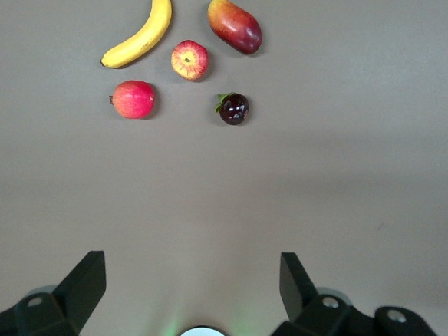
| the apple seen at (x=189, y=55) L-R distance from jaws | 3.0cm to the left |
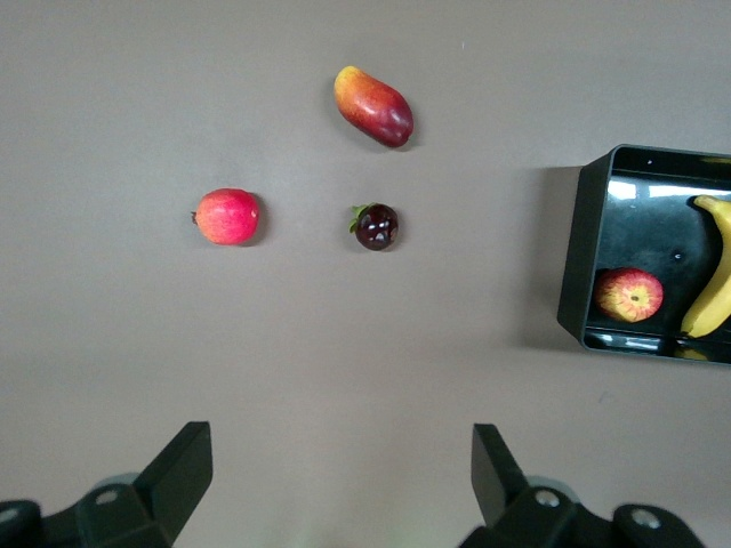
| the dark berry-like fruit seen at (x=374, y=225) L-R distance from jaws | 1.6cm to the right |
